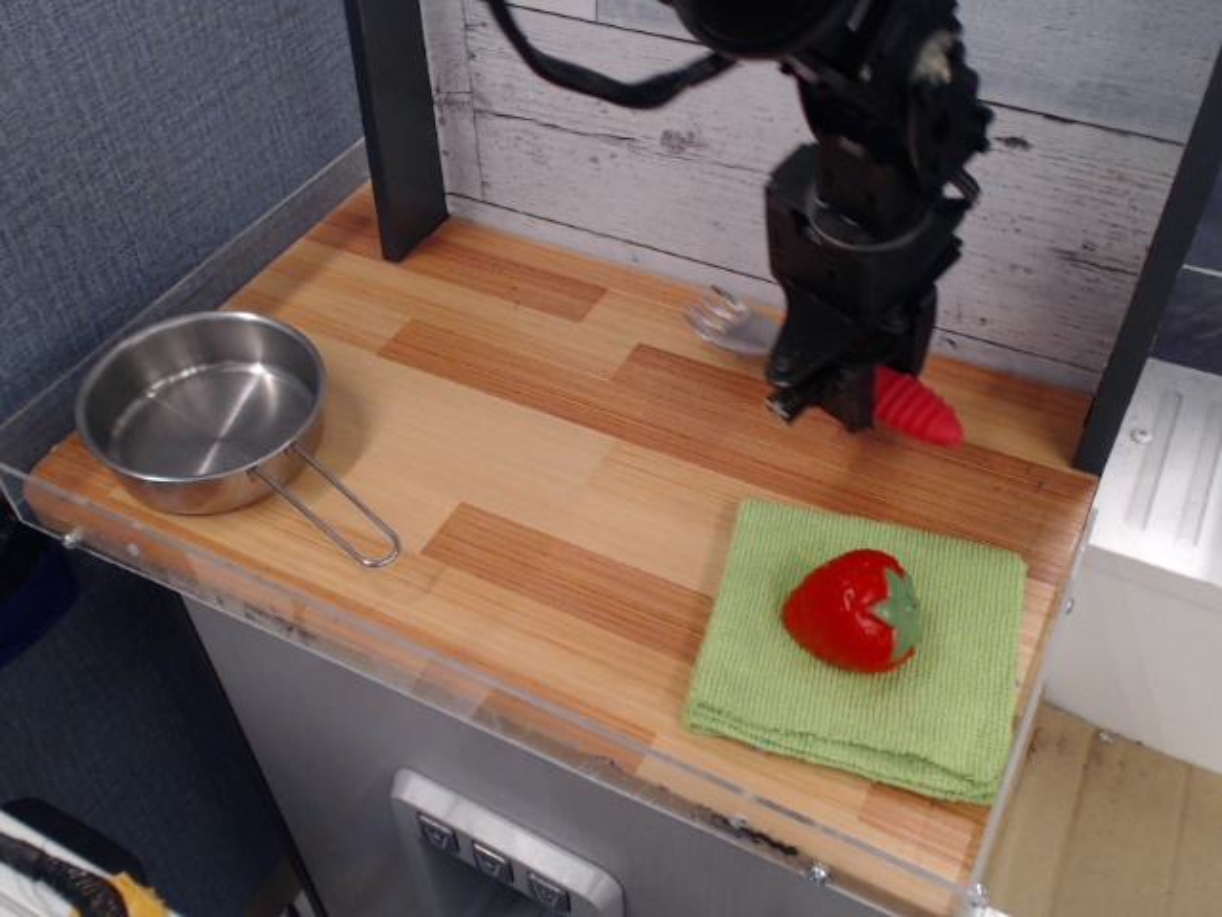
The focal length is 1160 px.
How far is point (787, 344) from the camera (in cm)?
41.1
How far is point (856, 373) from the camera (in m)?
0.420
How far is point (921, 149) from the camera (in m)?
0.333
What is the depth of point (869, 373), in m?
0.429
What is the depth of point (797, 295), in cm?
42.1
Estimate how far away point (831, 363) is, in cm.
42.1
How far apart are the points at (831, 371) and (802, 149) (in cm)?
7.9
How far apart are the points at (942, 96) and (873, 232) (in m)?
0.057
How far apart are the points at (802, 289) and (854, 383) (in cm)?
3.9
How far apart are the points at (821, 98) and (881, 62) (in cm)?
6.8
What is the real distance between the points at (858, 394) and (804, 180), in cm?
8.6
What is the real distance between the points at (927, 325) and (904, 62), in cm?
15.8
